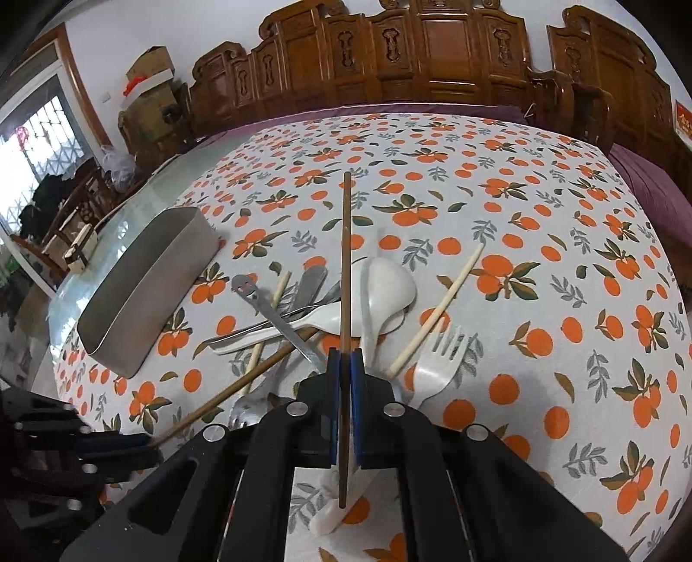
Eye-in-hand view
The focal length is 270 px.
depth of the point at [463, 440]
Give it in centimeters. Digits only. 6.4
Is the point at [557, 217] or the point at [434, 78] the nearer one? point at [557, 217]
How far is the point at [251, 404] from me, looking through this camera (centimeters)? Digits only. 16.3
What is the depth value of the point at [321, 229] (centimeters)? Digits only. 26.6
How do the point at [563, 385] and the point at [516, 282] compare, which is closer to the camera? point at [563, 385]
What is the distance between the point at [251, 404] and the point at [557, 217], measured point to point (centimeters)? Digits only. 33.1
